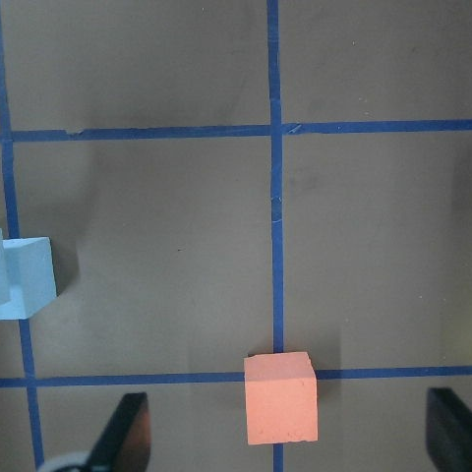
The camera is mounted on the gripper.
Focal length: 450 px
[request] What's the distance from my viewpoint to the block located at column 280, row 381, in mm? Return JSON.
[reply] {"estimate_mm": 385}
